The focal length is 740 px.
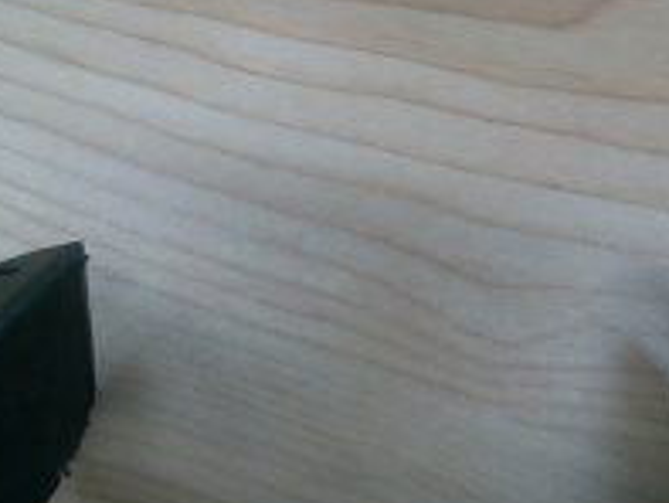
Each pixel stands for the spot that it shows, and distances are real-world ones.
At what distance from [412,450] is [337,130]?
0.054 metres

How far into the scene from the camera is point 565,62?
131 mm

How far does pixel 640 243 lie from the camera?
0.376ft

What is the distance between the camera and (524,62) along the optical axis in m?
0.131

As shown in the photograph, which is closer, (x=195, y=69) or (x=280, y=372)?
(x=280, y=372)

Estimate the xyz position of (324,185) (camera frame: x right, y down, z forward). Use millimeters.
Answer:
(-2, -11, 118)

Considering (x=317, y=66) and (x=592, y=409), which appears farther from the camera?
(x=317, y=66)

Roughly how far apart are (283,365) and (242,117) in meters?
0.044

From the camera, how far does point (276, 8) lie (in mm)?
136

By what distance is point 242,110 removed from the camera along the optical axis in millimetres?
125

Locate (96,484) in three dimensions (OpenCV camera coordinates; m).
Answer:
(-0.031, 0.031, 0.096)

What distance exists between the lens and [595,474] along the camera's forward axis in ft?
0.323

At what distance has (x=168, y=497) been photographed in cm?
9.6

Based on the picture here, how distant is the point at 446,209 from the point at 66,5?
0.080m

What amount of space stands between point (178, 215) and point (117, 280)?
14mm

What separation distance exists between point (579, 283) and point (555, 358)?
0.51 inches

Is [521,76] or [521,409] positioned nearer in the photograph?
[521,409]

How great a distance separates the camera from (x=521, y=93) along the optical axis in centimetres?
12.8

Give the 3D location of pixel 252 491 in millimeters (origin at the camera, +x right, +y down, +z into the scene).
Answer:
(-11, 31, 96)

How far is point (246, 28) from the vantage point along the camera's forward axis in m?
0.133
